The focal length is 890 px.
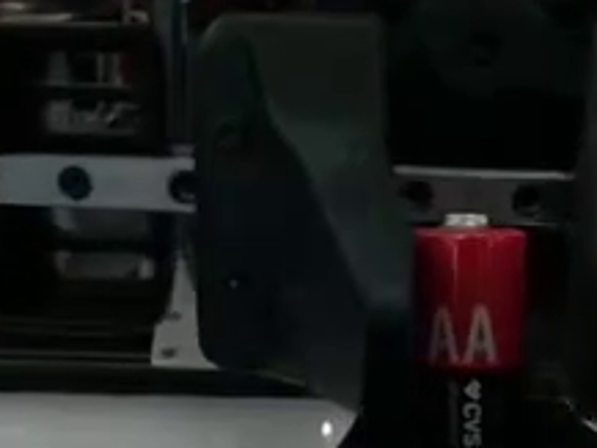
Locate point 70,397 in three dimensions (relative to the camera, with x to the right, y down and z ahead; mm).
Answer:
(-132, 102, 525)

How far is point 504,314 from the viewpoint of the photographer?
3.45 inches

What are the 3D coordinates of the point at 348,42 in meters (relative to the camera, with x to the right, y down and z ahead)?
(0.008, -0.027, 0.138)

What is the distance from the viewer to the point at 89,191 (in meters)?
0.166

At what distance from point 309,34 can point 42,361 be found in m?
0.445

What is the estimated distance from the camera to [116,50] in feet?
0.536

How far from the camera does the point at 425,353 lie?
9.2 centimetres

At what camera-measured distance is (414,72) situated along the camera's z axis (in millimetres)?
160

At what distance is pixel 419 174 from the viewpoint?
0.147m

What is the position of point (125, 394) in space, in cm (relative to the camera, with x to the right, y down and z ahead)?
(-10.2, 10.2, 53.2)

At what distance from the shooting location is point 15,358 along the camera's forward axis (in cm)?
54.3

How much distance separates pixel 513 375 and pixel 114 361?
480mm

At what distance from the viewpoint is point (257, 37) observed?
0.447 feet

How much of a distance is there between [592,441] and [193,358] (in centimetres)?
47.2

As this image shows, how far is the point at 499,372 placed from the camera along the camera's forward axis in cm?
8.7

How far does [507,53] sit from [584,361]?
7.6 centimetres
